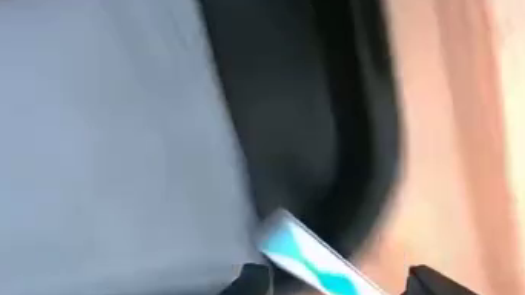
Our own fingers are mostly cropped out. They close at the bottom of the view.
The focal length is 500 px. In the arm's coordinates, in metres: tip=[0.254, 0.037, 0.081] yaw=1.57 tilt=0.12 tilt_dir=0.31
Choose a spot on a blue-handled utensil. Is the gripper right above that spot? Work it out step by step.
Blue-handled utensil: at (329, 286)
Where the gripper would land: (320, 130)
Error right in the image ≈ 0.005 m
Error up in the image ≈ -0.074 m
Image right, in the arm's axes = (cos(yaw), sin(yaw)) = (cos(1.57), sin(1.57)) = (0.001, 1.000)
Image up, in the arm's axes = (-sin(yaw), cos(yaw)) = (-1.000, 0.001)
Move = error right × image right + error up × image up = 0.005 × (0.001, 1.000) + (-0.074) × (-1.000, 0.001) = (0.074, 0.005) m
New position = tip + move = (0.254, 0.037) + (0.074, 0.005) = (0.328, 0.042) m
Distance to move = √(0.074² + 0.005²) = 0.074 m
Lined up (within 0.02 m)? 0.074 ≥ 0.02, so no
